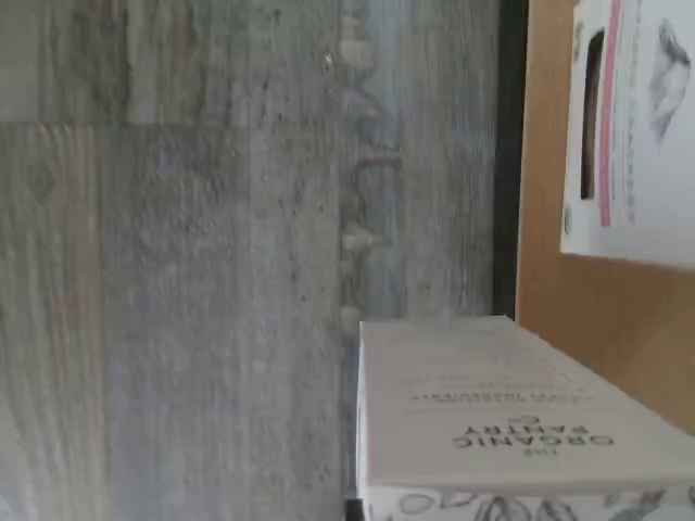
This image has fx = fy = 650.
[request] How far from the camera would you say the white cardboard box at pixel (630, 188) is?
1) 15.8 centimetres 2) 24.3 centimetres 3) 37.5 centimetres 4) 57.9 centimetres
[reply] 2
